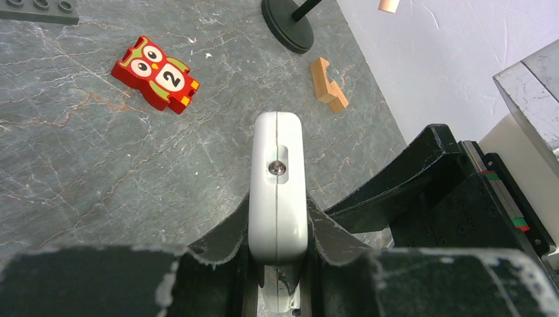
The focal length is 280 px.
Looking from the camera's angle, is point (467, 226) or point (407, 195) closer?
point (467, 226)

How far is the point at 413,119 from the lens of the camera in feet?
2.402

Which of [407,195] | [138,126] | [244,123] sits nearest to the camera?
[407,195]

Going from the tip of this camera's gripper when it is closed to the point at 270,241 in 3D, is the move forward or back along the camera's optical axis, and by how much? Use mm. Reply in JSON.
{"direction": "back", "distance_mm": 68}

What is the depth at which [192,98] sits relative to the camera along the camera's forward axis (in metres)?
0.308

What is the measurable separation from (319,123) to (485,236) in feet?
1.151

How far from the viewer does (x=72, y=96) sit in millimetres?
226

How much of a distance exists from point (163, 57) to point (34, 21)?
97 millimetres

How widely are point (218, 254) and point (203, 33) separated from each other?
341mm

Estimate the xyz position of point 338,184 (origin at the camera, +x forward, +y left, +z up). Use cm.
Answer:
(44.4, -8.5, -4.0)

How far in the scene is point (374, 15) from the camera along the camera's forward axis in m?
0.727

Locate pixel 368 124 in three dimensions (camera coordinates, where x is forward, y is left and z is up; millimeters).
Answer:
(603, -180, 72)

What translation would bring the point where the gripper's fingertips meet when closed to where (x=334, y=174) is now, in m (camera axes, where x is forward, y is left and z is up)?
(0.297, -0.082, -0.006)

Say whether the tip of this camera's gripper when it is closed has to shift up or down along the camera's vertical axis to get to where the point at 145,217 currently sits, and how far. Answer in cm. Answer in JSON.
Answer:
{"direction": "down", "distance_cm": 2.9}

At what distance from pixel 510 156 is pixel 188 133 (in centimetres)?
25.9

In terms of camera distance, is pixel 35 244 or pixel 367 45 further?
pixel 367 45

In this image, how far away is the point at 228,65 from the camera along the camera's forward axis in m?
0.365

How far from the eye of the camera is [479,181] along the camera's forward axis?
0.131 metres

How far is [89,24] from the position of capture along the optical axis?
0.843 feet

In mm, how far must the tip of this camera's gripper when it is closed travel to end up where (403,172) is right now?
73

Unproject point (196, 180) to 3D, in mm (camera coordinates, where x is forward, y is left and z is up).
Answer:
(277, 85, -21)

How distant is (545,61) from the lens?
95 mm

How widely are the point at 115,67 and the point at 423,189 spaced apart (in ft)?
0.864

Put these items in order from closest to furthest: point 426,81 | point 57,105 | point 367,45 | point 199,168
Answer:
point 57,105 → point 199,168 → point 426,81 → point 367,45

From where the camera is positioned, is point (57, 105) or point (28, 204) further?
point (57, 105)

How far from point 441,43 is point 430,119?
7.05 inches

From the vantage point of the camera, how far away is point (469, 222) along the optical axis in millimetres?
138
